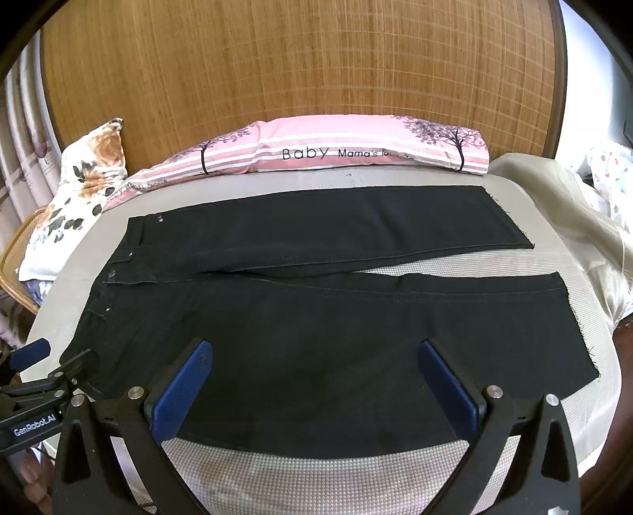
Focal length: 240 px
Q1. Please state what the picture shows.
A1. The picture shows black trousers spread across a bed, with dark gripper jaws in the foreground.

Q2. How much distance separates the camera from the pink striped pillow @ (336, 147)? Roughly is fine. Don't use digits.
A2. Forty-five centimetres

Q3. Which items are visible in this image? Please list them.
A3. Black trousers, a long pink striped pillow, a floral pillow, a bed with a light cover, a woven headboard, a curtain and black gripper parts are visible.

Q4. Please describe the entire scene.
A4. A pair of black trousers is laid out sideways on a bed with a light-coloured cover. A long pink striped pillow rests against a brown woven headboard, and a floral pillow stands to the left. Black gripper parts with blue pads extend into view from the lower edge and the left side.

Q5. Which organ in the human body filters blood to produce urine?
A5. The kidney

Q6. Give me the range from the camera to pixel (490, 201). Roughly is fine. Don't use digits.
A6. Thirty-nine centimetres

